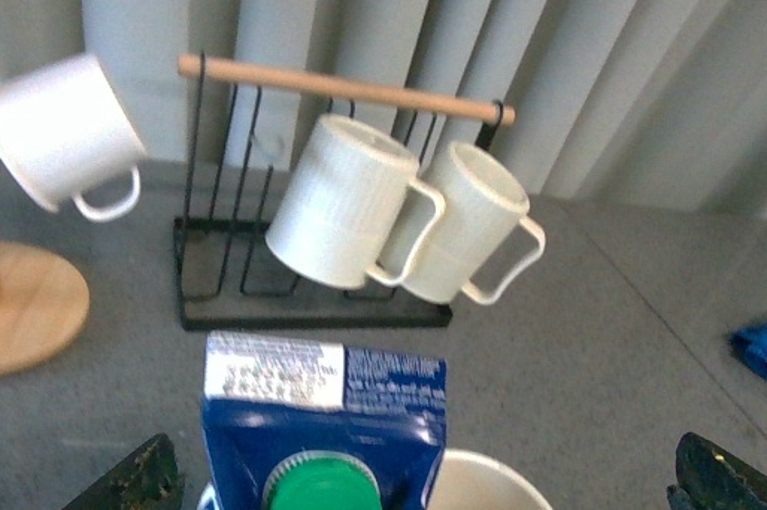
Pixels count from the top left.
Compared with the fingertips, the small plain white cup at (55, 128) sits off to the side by 17 centimeters to the left.
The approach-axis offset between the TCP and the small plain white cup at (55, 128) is 25 centimeters.
